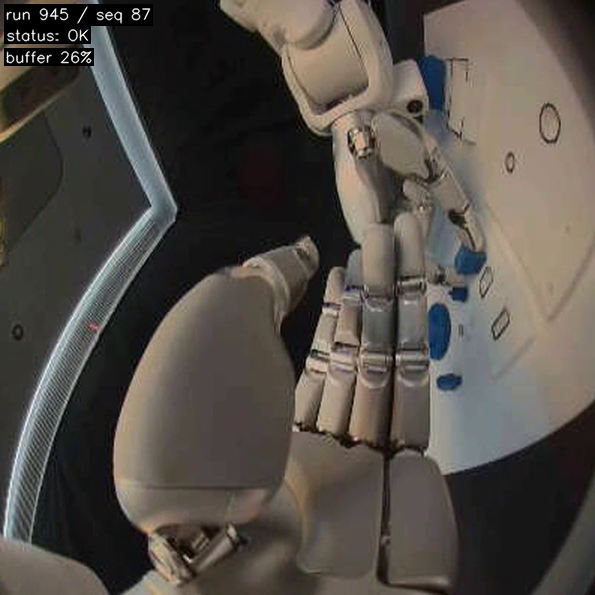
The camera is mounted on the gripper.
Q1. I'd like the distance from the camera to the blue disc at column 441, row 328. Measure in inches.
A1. 8.3 in

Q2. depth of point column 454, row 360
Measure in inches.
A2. 7.5 in

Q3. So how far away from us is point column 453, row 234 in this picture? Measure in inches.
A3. 7.8 in

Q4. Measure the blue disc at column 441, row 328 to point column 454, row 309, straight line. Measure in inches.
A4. 1.0 in

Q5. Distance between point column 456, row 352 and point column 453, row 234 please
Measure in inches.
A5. 4.2 in

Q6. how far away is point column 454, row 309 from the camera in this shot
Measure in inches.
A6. 7.9 in

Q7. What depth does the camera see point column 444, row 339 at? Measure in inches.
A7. 8.1 in

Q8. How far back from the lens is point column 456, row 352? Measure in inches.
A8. 7.4 in

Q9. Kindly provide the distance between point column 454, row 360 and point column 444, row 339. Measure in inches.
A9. 1.0 in

